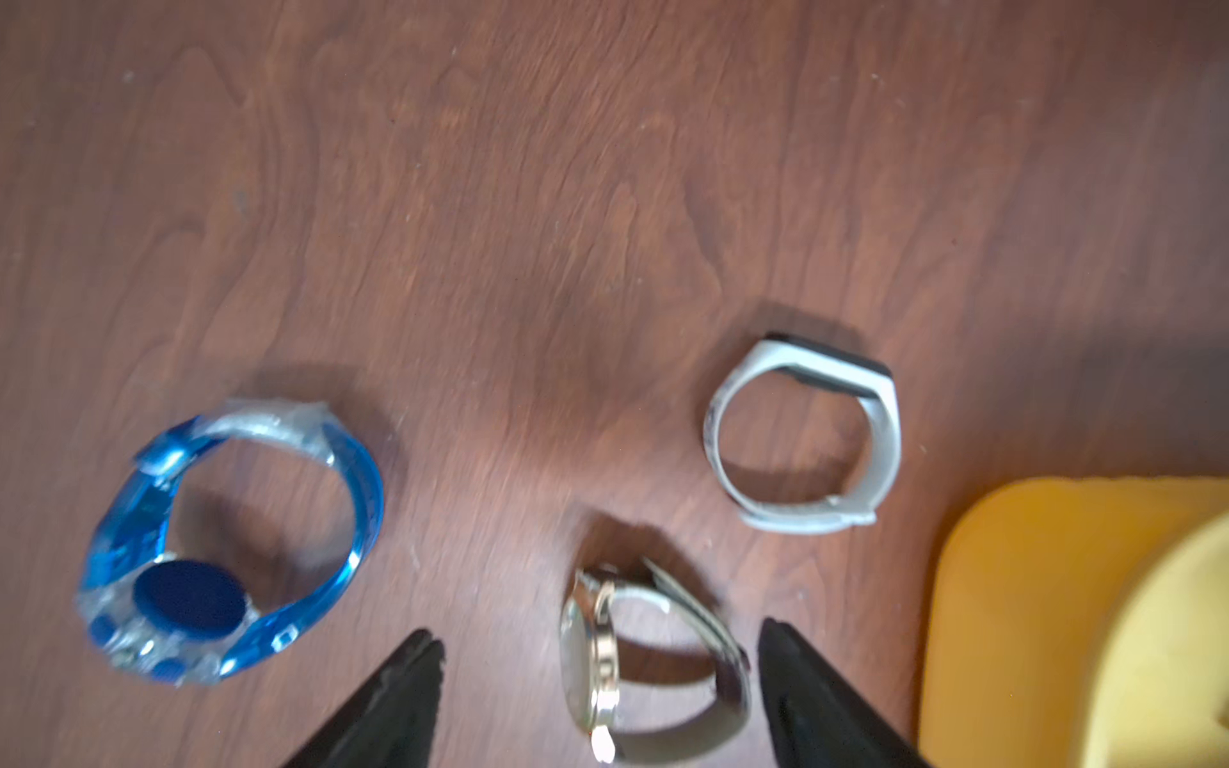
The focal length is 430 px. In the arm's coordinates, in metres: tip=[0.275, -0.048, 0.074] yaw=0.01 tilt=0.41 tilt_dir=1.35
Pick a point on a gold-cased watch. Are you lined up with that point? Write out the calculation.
Gold-cased watch: pixel (593, 657)
Going straight down, the gripper lands at: (590, 525)
Offset right in the image ≈ -0.001 m
Offset up in the image ≈ -0.028 m
Image right, in the arm's axes = (cos(yaw), sin(yaw)) = (cos(0.01), sin(0.01)) = (1.000, 0.010)
Image up, in the arm's axes = (-sin(yaw), cos(yaw)) = (-0.010, 1.000)
Move = offset right · image right + offset up · image up = -0.001 · (1.000, 0.010) + (-0.028) · (-0.010, 1.000) = (-0.001, -0.028) m
New position = tip + move = (0.275, -0.048) + (-0.001, -0.028) = (0.274, -0.076) m
Length of the move = √((-0.001)² + (-0.028)²) = 0.028 m
Lined up (within 0.02 m)? 0.028 ≥ 0.02, so no
